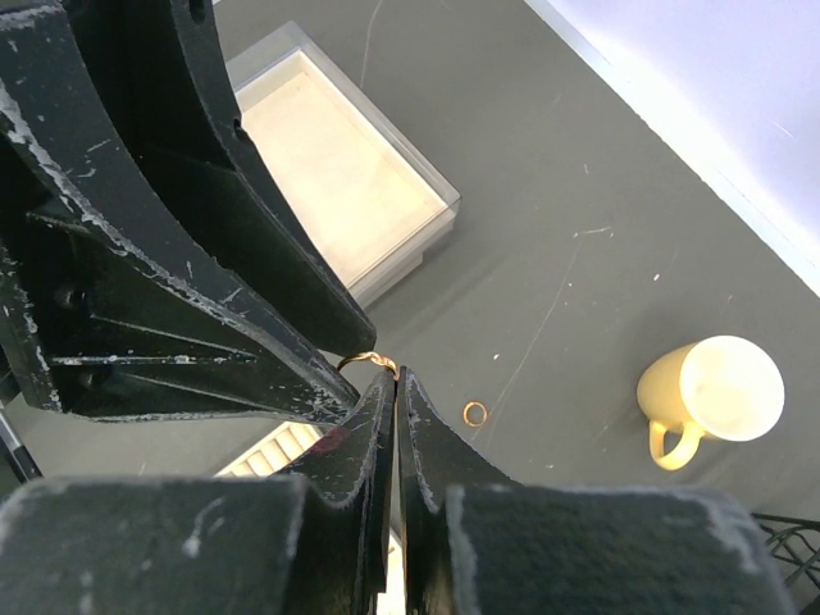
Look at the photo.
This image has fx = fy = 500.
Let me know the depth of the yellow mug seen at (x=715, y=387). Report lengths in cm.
44.1 centimetres

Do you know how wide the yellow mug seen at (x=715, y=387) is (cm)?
7.6 centimetres

